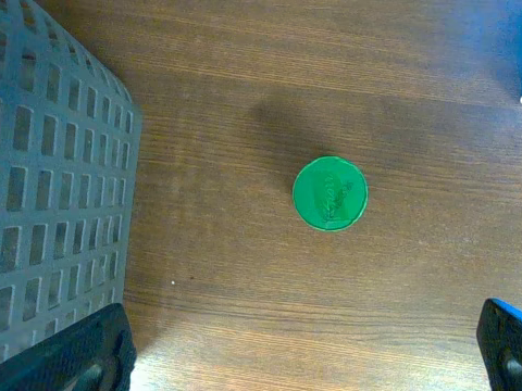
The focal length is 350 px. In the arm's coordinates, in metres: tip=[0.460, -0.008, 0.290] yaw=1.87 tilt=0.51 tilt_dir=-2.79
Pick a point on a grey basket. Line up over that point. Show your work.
Grey basket: at (50, 115)
Where the gripper would land: (313, 239)
Gap right in the picture ≈ -0.180 m
Gap up in the picture ≈ 0.094 m
Picture right, in the arm's axes = (cos(yaw), sin(yaw)) = (cos(1.87), sin(1.87)) = (-0.295, 0.956)
Picture up, in the arm's axes = (-sin(yaw), cos(yaw)) = (-0.956, -0.295)
Move = gap right × picture right + gap up × picture up = -0.180 × (-0.295, 0.956) + 0.094 × (-0.956, -0.295) = (-0.037, -0.200) m
Goal = tip + move = (0.460, -0.008) + (-0.037, -0.200) = (0.423, -0.208) m
Distance to move = √((-0.037)² + (-0.200)²) = 0.203 m
Lined up before the move (within 0.02 m)? 0.203 ≥ 0.02, so no
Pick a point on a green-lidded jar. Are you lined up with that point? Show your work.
Green-lidded jar: at (331, 188)
Where the gripper would land: (313, 239)
Gap right in the picture ≈ 0.016 m
Gap up in the picture ≈ 0.051 m
Picture right, in the arm's axes = (cos(yaw), sin(yaw)) = (cos(1.87), sin(1.87)) = (-0.295, 0.956)
Picture up, in the arm's axes = (-sin(yaw), cos(yaw)) = (-0.956, -0.295)
Move = gap right × picture right + gap up × picture up = 0.016 × (-0.295, 0.956) + 0.051 × (-0.956, -0.295) = (-0.053, 0.000) m
Goal = tip + move = (0.460, -0.008) + (-0.053, 0.000) = (0.407, -0.008) m
Distance to move = √((-0.053)² + 0.000²) = 0.053 m
Lined up (within 0.02 m)? 0.053 ≥ 0.02, so no
